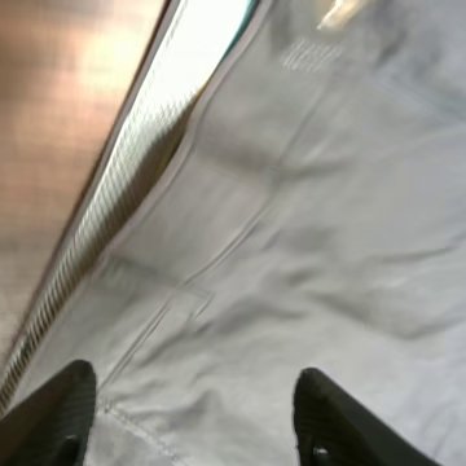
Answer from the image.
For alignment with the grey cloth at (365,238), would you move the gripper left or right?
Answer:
Right
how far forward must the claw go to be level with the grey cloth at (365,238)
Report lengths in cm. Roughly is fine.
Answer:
11 centimetres
